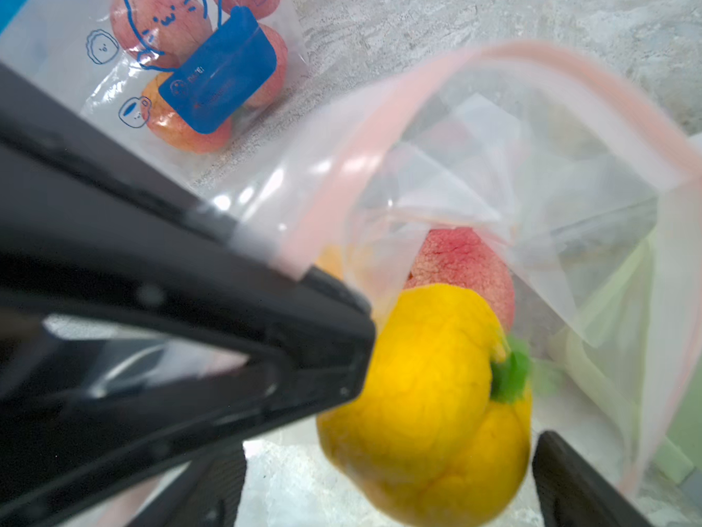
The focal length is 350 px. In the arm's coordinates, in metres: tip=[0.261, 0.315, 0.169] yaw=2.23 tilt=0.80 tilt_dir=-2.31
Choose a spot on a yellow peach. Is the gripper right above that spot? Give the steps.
Yellow peach: pixel (423, 403)
Going straight down, the gripper lands at: (394, 451)
Gap right in the picture ≈ 0.010 m
Gap up in the picture ≈ 0.013 m
Picture right, in the arm's axes = (cos(yaw), sin(yaw)) = (cos(2.23), sin(2.23)) = (-0.612, 0.790)
Picture up, in the arm's axes = (-sin(yaw), cos(yaw)) = (-0.790, -0.612)
Move = gap right * picture right + gap up * picture up = 0.010 * (-0.612, 0.790) + 0.013 * (-0.790, -0.612) = (-0.016, 0.000) m
Goal = tip + move = (0.261, 0.315) + (-0.016, 0.000) = (0.245, 0.315) m
Distance to move = sqrt((-0.016)^2 + 0.000^2) = 0.016 m
Lined up (within 0.02 m)? 0.016 < 0.02, so yes
